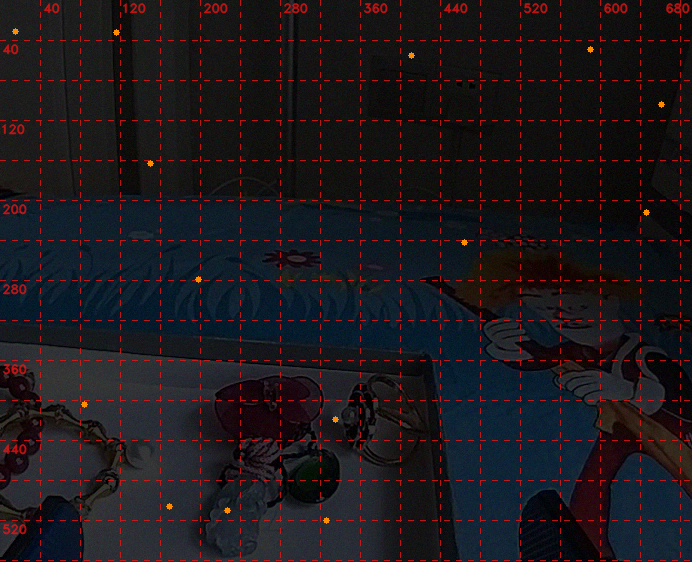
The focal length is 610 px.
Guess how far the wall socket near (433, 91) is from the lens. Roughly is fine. 31 inches
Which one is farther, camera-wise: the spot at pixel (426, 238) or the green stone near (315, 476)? The spot at pixel (426, 238)
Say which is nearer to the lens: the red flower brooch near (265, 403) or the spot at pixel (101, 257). The red flower brooch near (265, 403)
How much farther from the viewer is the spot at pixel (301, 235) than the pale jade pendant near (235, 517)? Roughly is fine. 11 inches
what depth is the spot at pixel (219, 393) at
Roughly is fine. 10 inches
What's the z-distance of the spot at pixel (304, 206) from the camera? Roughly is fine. 21 inches
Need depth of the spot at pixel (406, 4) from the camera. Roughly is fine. 30 inches
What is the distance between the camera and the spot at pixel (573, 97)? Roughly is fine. 30 inches
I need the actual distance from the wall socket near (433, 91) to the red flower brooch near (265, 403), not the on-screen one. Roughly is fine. 25 inches
